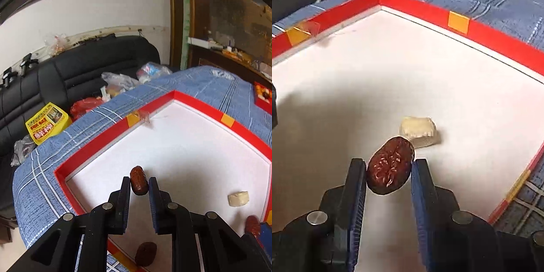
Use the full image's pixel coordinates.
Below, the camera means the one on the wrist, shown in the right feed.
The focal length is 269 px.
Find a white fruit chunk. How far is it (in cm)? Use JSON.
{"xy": [420, 131], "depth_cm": 15.9}
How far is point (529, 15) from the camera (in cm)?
29.5
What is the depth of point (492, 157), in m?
0.166
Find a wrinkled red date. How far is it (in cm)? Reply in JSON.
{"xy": [390, 173], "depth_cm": 10.9}
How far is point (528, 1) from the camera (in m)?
0.325
